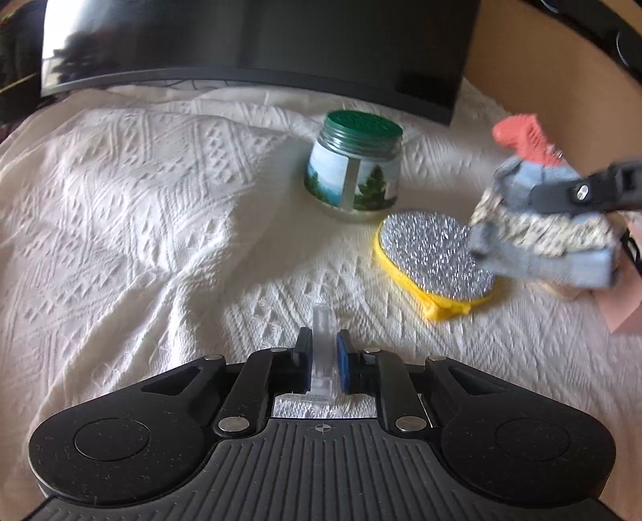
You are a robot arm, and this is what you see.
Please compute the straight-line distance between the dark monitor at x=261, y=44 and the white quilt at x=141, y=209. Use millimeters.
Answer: approx. 221 millimeters
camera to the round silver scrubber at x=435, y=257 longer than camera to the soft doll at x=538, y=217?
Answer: yes
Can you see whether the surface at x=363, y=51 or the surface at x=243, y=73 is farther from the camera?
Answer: the surface at x=243, y=73
